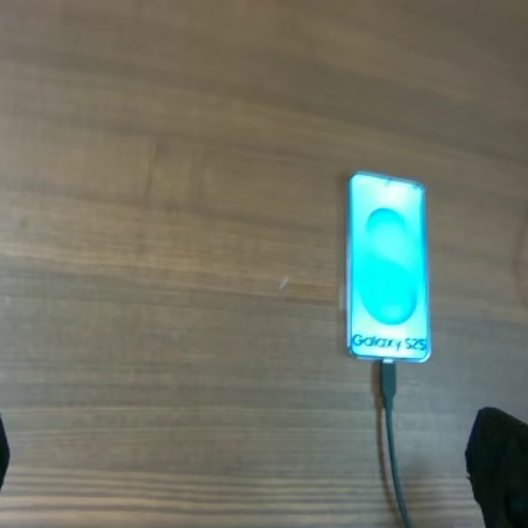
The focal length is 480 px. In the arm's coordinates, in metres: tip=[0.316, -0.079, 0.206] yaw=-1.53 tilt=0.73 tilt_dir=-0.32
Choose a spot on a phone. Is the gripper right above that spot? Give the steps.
Phone: at (385, 251)
Going straight down, the gripper lands at: (132, 389)
Gap right in the picture ≈ 0.188 m
Gap up in the picture ≈ 0.106 m
Picture right, in the arm's axes = (cos(yaw), sin(yaw)) = (cos(-1.53), sin(-1.53)) = (0.041, -0.999)
Picture up, in the arm's axes = (-sin(yaw), cos(yaw)) = (0.999, 0.041)
Move = gap right · picture right + gap up · picture up = 0.188 · (0.041, -0.999) + 0.106 · (0.999, 0.041) = (0.114, -0.183) m
New position = tip + move = (0.316, -0.079) + (0.114, -0.183) = (0.430, -0.262) m
Length of the move = √(0.114² + (-0.183)²) = 0.216 m
Lined up (within 0.02 m)? 0.216 ≥ 0.02, so no
